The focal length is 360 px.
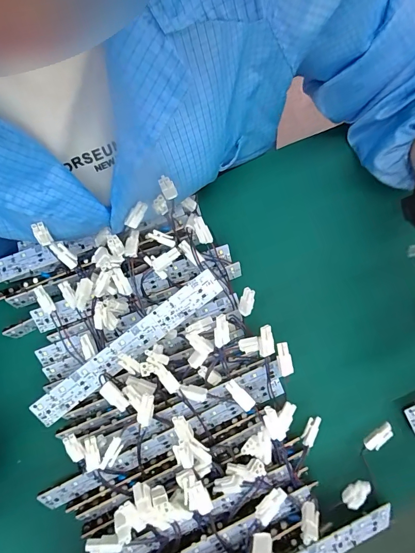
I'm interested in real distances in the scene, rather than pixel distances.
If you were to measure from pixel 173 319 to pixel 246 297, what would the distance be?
0.067 meters

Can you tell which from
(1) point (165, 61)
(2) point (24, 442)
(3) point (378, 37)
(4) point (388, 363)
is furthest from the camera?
(4) point (388, 363)

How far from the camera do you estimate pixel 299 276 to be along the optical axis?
475 mm

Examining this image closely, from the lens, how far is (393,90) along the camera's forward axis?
0.324m

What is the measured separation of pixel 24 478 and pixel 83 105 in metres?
0.323

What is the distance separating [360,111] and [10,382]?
0.446 m

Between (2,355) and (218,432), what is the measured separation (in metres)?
0.234

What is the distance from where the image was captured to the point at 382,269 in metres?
0.395

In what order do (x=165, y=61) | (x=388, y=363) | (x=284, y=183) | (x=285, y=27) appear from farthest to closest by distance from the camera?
(x=284, y=183)
(x=388, y=363)
(x=285, y=27)
(x=165, y=61)

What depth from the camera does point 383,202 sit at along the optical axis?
383mm

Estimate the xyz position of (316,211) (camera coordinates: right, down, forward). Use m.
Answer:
(0.139, -0.083, 0.453)

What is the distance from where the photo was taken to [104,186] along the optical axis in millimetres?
274

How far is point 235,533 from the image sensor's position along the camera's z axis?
272 millimetres

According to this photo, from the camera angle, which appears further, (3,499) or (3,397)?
(3,397)

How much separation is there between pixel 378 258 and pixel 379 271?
0.049 feet

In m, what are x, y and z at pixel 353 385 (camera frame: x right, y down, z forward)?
(0.167, 0.125, 0.406)

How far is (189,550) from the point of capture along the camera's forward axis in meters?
0.269

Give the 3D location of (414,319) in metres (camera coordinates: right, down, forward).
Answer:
(0.210, 0.043, 0.361)

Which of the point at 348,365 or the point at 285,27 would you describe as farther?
the point at 348,365

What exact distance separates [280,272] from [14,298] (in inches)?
12.73

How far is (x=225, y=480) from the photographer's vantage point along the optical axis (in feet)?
0.910

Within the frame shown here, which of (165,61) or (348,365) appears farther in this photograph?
(348,365)

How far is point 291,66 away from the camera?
0.277 meters
